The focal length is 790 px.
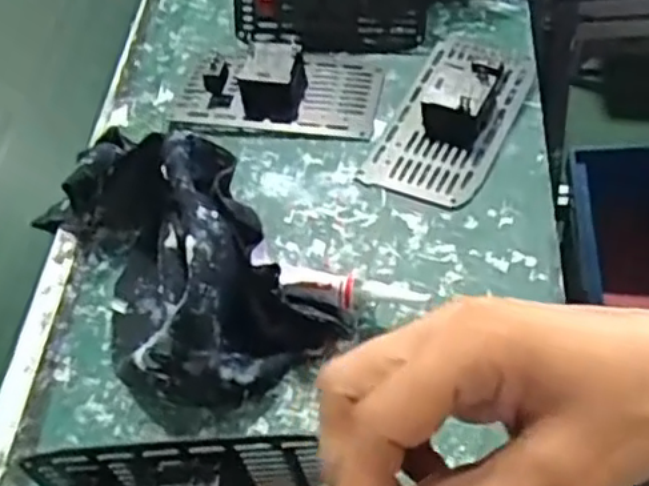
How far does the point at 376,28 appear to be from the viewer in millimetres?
536

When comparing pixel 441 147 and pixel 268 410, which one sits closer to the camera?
pixel 268 410

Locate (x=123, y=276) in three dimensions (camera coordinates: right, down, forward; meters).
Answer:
(-0.109, 0.018, 0.442)

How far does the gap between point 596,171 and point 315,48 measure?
25.13 inches

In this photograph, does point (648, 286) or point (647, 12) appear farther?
point (648, 286)

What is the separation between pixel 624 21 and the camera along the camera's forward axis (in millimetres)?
587

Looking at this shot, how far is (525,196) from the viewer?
1.466 ft

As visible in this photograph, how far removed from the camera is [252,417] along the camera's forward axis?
388 millimetres

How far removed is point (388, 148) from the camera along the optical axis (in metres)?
0.478

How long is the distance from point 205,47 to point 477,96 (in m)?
0.204

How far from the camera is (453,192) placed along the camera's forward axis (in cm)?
45.2

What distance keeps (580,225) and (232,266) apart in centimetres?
79.9

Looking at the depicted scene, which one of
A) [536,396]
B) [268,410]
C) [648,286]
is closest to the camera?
[536,396]

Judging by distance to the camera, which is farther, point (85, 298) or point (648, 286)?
point (648, 286)

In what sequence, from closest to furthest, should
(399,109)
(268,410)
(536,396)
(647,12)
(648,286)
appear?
(536,396) < (268,410) < (399,109) < (647,12) < (648,286)

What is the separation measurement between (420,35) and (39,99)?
2138 millimetres

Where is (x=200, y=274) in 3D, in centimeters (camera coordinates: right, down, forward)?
(-5.6, 1.5, 36.6)

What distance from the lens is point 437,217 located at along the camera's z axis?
44.5 cm

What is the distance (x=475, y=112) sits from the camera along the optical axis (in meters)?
0.462

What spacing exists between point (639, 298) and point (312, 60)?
700mm

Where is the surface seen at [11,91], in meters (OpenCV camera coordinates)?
(-0.932, -0.455, 2.438)

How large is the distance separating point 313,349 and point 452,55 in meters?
0.232

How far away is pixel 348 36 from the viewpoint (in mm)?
542
